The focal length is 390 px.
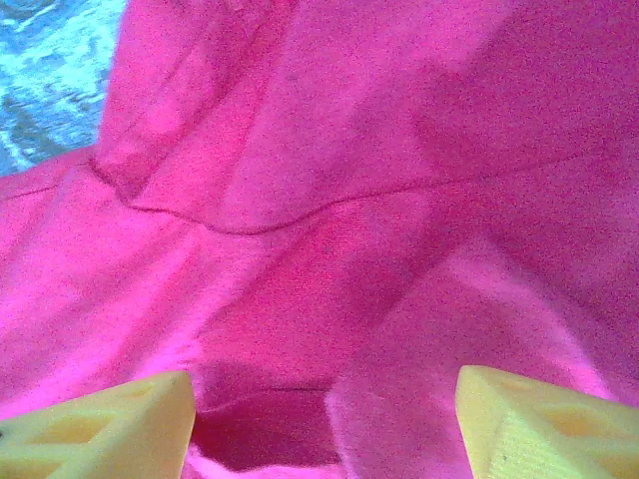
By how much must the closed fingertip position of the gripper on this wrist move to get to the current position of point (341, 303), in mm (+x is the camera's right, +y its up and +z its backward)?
(6, 13, -46)

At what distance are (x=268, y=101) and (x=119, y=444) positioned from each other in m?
0.111

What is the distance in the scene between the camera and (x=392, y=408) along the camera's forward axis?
13.3 centimetres

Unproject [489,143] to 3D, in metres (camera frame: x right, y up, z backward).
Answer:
(0.051, 0.029, -0.117)

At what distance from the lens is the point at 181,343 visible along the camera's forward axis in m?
0.164

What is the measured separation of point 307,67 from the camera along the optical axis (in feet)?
0.427

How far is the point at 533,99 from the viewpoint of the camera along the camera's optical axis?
0.111 meters

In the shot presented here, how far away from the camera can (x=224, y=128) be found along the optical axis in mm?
143

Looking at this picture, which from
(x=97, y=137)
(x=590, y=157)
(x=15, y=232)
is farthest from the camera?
(x=15, y=232)

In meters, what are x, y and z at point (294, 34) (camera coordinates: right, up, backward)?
(-0.009, 0.069, -0.130)

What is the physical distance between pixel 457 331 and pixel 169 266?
11.4 centimetres

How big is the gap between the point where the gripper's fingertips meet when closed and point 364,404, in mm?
49

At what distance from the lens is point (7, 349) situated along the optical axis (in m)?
0.203

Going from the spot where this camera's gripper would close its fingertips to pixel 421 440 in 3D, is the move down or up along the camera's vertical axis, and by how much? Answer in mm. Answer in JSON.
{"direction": "down", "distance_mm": 33}

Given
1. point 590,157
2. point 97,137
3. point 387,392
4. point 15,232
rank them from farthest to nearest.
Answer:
point 15,232 → point 97,137 → point 387,392 → point 590,157

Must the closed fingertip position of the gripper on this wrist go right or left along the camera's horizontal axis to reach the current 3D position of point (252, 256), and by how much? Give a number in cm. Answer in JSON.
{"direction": "left", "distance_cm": 2.6}

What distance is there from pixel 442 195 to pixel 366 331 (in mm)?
54

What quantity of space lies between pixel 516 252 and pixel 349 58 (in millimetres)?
82

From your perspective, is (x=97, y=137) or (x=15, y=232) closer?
(x=97, y=137)

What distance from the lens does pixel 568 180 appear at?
112mm

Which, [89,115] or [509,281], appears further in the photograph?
[89,115]

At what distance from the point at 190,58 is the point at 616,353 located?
170 mm

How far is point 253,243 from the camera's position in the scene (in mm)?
140

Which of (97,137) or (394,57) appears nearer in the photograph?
(394,57)

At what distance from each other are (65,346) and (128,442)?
0.156 meters

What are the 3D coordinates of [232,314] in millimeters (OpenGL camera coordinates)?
(-35, -30, -154)

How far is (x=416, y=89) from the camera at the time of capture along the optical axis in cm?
12.1
